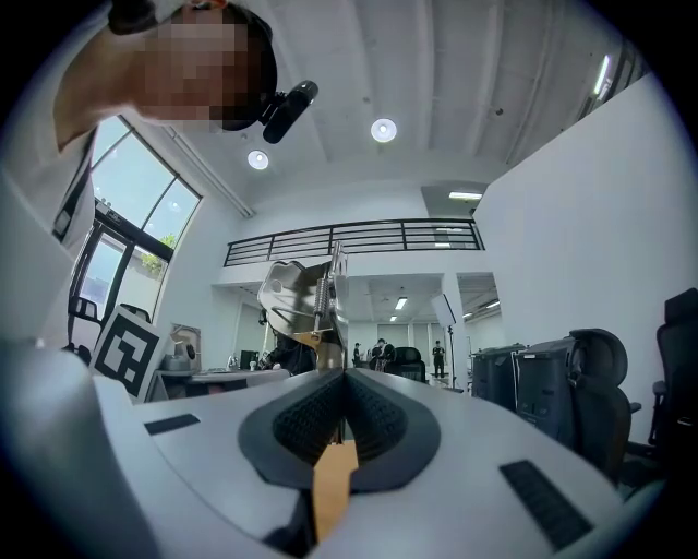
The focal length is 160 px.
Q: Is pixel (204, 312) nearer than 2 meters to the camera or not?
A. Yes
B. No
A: B. No
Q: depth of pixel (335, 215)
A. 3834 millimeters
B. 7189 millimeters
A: A. 3834 millimeters
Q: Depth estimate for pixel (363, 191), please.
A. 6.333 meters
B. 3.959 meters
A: B. 3.959 meters
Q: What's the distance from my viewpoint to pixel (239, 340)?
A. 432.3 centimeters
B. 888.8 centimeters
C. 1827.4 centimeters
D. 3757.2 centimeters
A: A. 432.3 centimeters
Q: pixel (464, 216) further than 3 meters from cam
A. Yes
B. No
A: A. Yes
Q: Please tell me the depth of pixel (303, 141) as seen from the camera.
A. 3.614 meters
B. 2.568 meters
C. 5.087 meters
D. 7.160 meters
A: A. 3.614 meters
